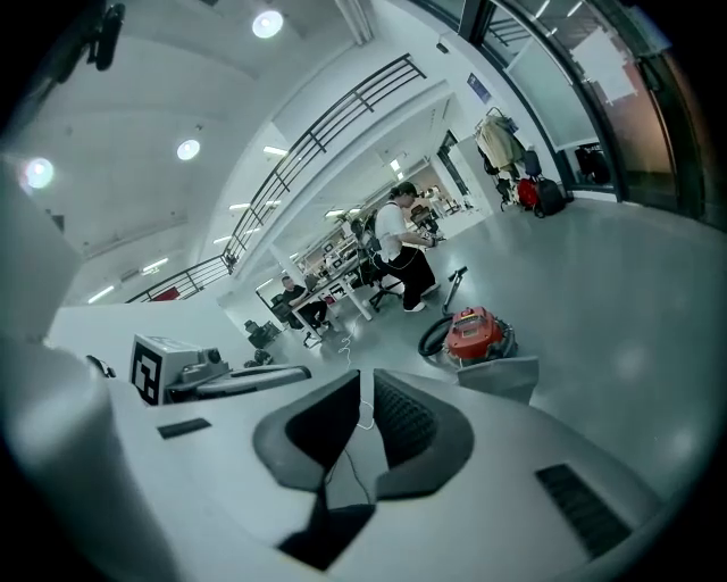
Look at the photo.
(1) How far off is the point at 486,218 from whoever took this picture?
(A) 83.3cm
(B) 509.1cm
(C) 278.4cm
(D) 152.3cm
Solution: C
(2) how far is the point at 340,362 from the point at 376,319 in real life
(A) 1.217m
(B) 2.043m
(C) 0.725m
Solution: C
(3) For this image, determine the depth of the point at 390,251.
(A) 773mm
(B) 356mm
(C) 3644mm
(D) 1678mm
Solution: D
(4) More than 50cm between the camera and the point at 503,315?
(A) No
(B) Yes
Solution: B
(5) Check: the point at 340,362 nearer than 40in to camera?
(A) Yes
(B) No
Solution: B
